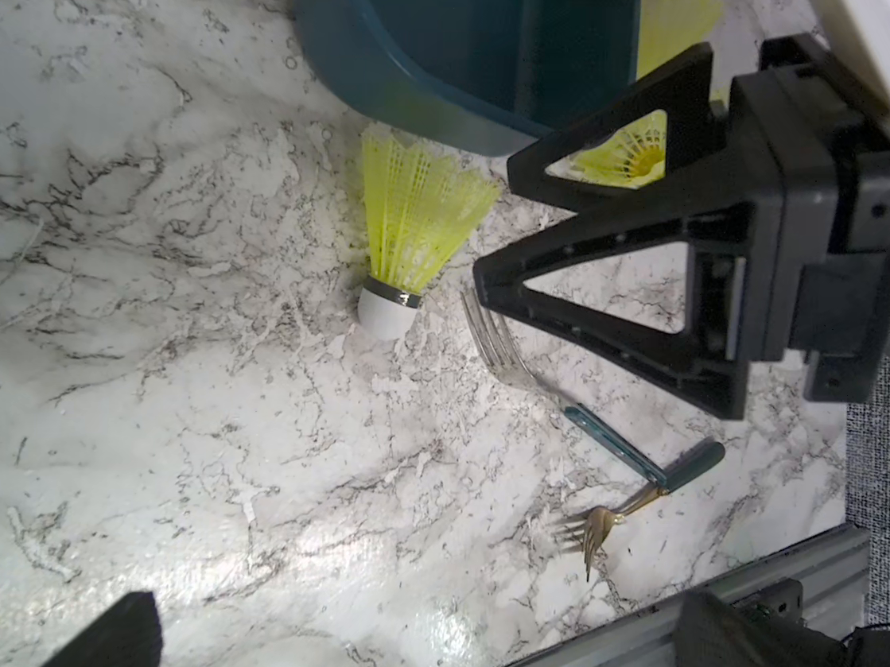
- If the gripper were to line up with the storage box @ (330, 37), would it shift left or right?
- Left
- From the tips of the fingers, how far forward along the approach axis is the storage box @ (330, 37) (centimeters)? Round it.
- About 16 centimetres
- Is the shuttlecock @ (410, 232) within a radius of 40 centimetres around the gripper fingertips?
- Yes
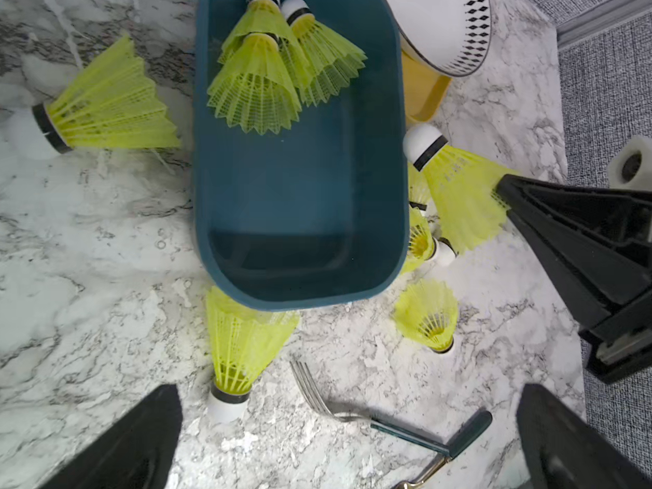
- If the gripper were to line up with the teal storage box @ (298, 187), would it shift left or right?
- Left
- From the tips of the fingers, how far forward along the approach axis is the teal storage box @ (298, 187) (centimeters)? Round it.
- About 21 centimetres
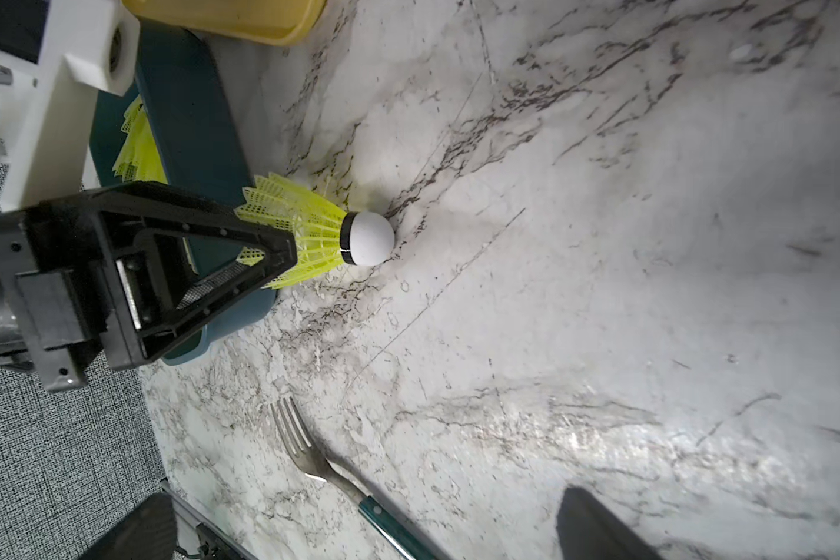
- If the gripper were to line up with the teal storage box @ (192, 135), would it shift left or right?
- Left
- From the tips of the fingers, how far forward along the approach axis is the teal storage box @ (192, 135) (centimeters)? Round it.
- About 22 centimetres
